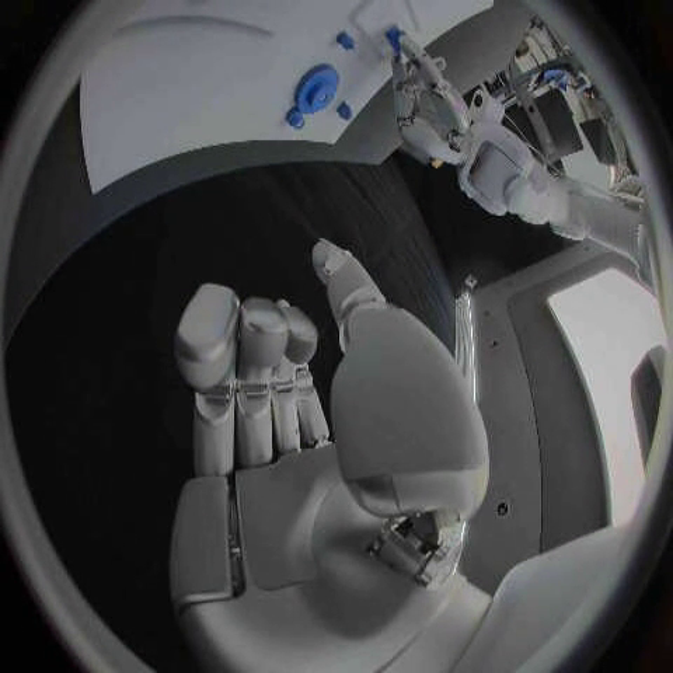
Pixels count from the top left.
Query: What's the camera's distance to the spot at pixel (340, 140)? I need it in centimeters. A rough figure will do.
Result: 32 cm
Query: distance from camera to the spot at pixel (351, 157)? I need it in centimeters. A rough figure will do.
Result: 43 cm
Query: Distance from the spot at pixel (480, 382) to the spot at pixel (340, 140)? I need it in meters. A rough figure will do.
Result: 2.24 m
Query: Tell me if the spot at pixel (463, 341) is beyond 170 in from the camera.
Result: Nope
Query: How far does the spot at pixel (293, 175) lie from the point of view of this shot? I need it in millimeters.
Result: 842 mm
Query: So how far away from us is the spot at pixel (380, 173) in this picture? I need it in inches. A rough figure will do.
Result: 61 in
